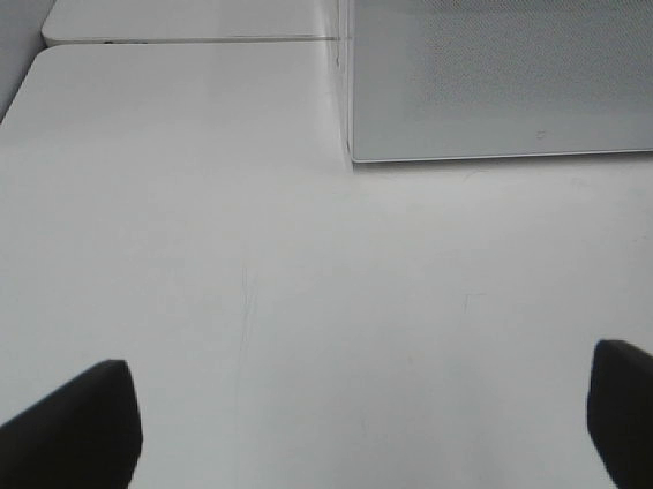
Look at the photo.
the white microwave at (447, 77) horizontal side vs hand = Right.
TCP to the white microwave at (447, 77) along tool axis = 39.2 centimeters.
